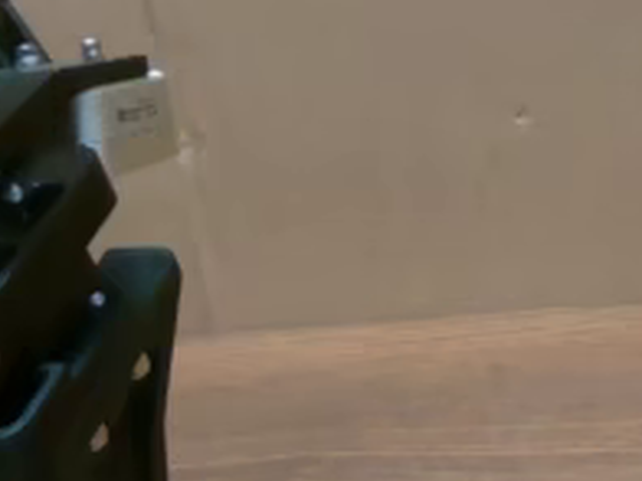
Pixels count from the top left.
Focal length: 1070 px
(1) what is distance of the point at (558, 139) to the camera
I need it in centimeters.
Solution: 58.8 centimeters, roughly.
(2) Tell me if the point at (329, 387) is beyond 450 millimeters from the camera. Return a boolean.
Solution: True
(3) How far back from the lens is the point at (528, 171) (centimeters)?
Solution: The depth is 59.7 centimeters.
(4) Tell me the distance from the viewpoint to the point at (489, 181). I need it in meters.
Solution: That's 0.602 meters.
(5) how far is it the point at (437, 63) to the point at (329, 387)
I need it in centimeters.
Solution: approx 18.4 centimeters
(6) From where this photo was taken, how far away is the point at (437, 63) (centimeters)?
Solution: Roughly 58.5 centimeters.
